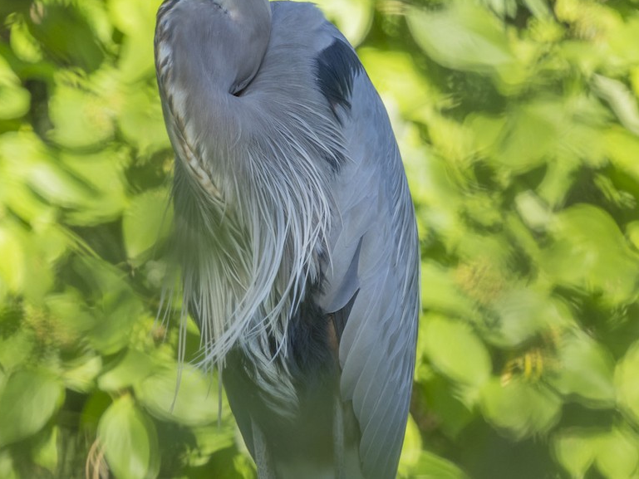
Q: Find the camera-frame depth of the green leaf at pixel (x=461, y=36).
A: about 155 cm
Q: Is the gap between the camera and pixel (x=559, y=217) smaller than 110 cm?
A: no
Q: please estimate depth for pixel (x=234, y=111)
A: about 119 cm
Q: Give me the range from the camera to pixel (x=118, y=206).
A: about 157 cm
